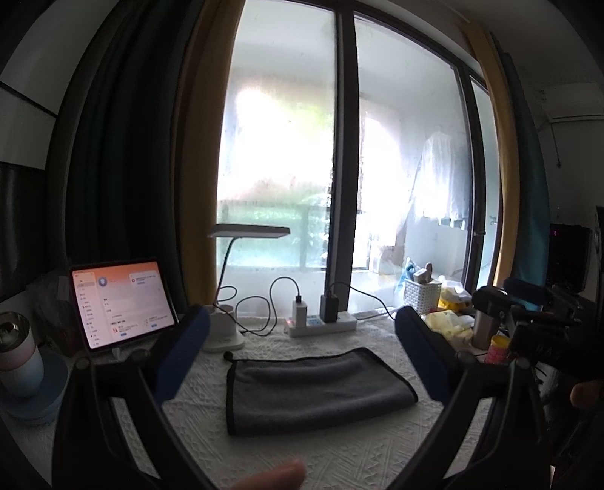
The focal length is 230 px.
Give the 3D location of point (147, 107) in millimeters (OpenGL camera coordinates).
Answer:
(-371, 331, -393)

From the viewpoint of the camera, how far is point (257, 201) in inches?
27.72

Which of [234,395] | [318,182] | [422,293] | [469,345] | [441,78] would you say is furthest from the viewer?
[441,78]

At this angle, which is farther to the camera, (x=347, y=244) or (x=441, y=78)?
(x=441, y=78)

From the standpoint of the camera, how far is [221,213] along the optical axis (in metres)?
0.675

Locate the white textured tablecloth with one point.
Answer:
(339, 452)

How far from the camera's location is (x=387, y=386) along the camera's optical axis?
326 millimetres

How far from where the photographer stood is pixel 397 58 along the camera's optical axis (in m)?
0.751

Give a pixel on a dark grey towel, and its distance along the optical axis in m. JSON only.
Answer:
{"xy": [314, 388], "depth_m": 0.339}

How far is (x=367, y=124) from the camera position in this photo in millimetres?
749

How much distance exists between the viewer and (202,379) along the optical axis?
33.2cm

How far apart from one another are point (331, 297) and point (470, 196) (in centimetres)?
101.6

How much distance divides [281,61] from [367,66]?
1.179 feet

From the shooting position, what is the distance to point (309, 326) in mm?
556

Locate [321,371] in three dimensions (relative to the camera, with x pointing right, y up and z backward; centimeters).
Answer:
(3.8, -23.3, -37.5)

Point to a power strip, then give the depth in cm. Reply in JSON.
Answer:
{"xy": [321, 324], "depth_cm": 56.8}

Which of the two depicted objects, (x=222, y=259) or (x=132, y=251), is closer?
(x=132, y=251)

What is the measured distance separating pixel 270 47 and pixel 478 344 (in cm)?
115.9

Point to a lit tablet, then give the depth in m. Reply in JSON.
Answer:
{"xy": [120, 301], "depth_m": 0.371}

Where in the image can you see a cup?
(17,358)

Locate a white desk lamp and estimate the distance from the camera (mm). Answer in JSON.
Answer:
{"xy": [227, 335], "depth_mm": 487}

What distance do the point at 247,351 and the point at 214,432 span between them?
23.6 cm

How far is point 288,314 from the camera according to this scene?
77.8 centimetres
